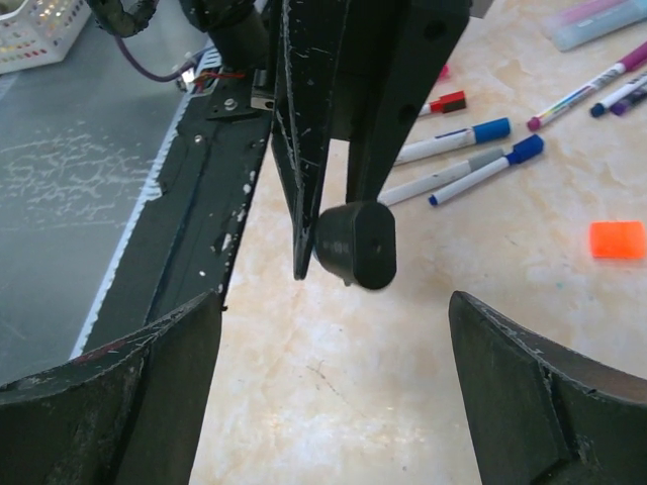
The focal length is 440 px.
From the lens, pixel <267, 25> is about fifty-seven centimetres away.
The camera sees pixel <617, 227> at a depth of twenty-nine centimetres.
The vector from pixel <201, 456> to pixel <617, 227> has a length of thirty-three centimetres.
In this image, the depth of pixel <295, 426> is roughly thirty centimetres.
